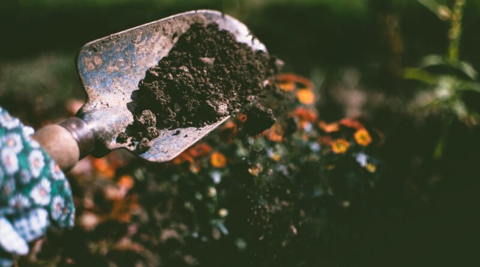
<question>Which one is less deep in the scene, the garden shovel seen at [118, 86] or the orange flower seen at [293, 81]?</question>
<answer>The garden shovel.</answer>
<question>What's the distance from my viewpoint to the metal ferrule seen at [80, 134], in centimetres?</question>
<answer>Around 43.0 cm.</answer>
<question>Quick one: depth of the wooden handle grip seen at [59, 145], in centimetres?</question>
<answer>Around 41.3 cm.</answer>
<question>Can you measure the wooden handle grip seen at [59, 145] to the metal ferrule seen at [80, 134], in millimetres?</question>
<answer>Around 22 mm.</answer>
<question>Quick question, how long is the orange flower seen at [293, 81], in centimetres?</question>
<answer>Around 3.8 cm.</answer>
